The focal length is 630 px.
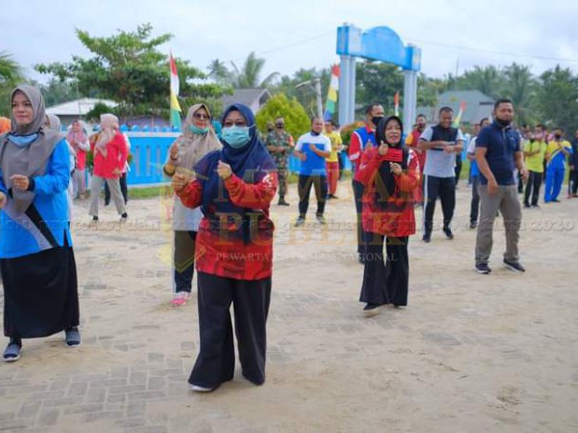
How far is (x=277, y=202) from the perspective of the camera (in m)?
13.8

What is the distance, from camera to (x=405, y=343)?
481 cm

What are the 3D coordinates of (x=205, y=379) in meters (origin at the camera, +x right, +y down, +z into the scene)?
(-0.50, 0.99, 3.80)

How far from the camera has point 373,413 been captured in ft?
11.7

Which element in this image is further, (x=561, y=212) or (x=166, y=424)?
(x=561, y=212)

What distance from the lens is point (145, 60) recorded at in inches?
931

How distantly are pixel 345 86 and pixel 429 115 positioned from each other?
40577mm

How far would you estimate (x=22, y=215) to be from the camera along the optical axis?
4338 mm

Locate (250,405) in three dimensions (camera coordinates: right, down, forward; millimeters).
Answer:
(-224, 1106, 3679)

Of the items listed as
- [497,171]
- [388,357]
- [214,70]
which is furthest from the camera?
[214,70]

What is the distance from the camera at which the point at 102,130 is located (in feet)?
34.5

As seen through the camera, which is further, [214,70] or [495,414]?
[214,70]

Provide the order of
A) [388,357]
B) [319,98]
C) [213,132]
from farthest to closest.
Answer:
[319,98] > [213,132] > [388,357]

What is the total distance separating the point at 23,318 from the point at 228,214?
176cm

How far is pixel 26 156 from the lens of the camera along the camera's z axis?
4.33 meters

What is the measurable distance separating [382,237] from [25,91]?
10.3 feet

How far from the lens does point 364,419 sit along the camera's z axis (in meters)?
3.50

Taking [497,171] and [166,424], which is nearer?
[166,424]

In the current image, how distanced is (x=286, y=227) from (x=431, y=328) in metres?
5.48

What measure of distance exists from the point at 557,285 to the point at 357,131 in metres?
2.96

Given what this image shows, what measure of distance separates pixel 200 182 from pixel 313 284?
10.2 ft

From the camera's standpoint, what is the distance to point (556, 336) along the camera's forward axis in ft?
16.5

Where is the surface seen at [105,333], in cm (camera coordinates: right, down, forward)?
(-145, 93, 496)
